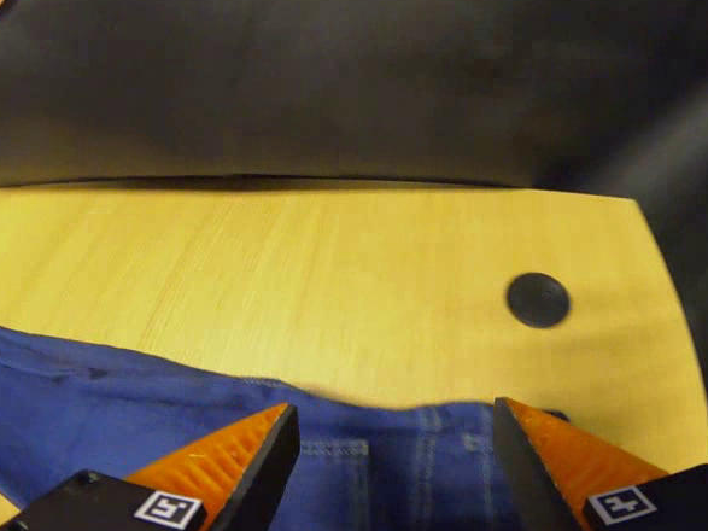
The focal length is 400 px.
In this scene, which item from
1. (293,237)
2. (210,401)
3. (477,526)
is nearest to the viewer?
(477,526)

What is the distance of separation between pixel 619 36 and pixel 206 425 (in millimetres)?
401

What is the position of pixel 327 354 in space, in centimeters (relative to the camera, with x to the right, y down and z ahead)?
(-1.9, 7.0, 26.4)

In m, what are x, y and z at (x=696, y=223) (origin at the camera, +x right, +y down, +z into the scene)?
(0.372, -0.048, 0.299)

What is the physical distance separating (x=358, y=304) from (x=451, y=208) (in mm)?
139

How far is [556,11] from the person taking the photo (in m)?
0.16

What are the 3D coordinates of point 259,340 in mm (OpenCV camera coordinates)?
(-69, 62, 273)

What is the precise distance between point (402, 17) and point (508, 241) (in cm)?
22.3

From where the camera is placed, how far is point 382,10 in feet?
0.58

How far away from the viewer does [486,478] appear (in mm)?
190

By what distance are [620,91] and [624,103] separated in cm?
1.6

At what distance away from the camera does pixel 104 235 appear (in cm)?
35.4

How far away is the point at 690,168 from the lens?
259 mm

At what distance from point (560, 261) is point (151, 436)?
14.06 inches

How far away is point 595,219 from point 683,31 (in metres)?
0.23

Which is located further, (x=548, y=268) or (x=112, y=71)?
(x=548, y=268)

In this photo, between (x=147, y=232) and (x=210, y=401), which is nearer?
(x=210, y=401)

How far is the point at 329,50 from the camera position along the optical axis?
0.678 feet

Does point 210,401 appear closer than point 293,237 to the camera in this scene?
Yes

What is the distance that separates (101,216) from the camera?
0.38 meters

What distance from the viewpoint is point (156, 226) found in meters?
0.36

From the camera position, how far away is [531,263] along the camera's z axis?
0.30 m

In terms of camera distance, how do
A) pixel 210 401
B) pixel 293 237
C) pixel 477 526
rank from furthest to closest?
pixel 293 237 → pixel 210 401 → pixel 477 526
